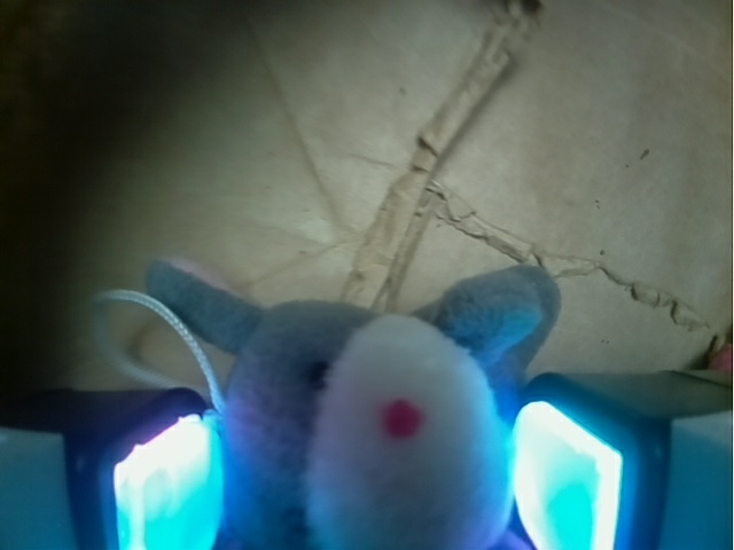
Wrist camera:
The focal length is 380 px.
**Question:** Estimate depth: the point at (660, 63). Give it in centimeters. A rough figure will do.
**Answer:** 8 centimeters

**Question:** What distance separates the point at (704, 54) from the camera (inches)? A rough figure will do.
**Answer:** 3 inches

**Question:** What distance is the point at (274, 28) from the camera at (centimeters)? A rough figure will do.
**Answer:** 8 centimeters

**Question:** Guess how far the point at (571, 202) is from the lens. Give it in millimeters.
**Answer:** 81 millimeters

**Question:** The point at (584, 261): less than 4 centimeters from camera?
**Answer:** No

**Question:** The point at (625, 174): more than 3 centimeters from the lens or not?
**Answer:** Yes

